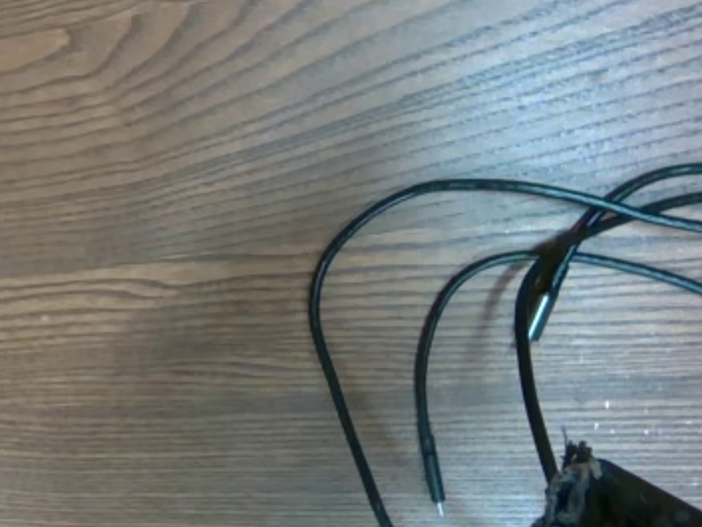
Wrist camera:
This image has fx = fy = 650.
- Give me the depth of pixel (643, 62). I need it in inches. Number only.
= 11.3
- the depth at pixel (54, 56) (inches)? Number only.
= 12.1
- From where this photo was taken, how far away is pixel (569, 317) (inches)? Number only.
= 11.8
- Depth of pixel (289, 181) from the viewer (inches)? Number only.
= 12.0
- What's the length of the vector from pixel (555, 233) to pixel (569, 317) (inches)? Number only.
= 1.5
